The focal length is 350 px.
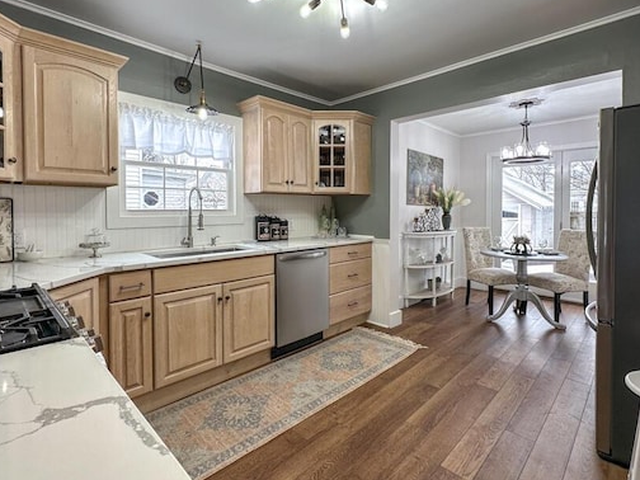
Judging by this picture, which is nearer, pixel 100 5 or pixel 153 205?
pixel 100 5

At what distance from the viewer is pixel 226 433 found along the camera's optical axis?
200cm

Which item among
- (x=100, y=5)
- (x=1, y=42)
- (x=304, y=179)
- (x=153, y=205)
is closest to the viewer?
(x=1, y=42)

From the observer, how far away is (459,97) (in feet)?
9.58

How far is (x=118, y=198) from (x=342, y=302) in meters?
2.07

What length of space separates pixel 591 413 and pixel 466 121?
3721 mm

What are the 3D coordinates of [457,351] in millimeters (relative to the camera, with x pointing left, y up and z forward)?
(-1190, -945, 3059)

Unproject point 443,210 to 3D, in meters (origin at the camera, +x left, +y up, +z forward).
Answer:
(-1.75, 0.43, 4.87)

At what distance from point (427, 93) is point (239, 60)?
67.2 inches

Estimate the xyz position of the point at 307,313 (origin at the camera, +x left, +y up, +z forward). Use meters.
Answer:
(0.10, -0.61, 3.04)

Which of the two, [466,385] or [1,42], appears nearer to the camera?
[1,42]

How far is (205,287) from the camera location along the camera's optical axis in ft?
7.79

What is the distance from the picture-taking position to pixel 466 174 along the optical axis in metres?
5.57

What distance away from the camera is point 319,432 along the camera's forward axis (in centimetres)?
201

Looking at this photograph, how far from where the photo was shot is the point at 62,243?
2343 mm

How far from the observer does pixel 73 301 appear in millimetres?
1758

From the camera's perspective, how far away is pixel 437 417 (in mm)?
2137

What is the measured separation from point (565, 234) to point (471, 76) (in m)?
2.47

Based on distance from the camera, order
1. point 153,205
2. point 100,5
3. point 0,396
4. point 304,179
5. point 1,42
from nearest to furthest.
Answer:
1. point 0,396
2. point 1,42
3. point 100,5
4. point 153,205
5. point 304,179

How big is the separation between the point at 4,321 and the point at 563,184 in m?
5.73

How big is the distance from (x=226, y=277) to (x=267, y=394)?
2.69 feet

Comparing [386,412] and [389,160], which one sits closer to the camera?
[386,412]

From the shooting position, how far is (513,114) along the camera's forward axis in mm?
4366
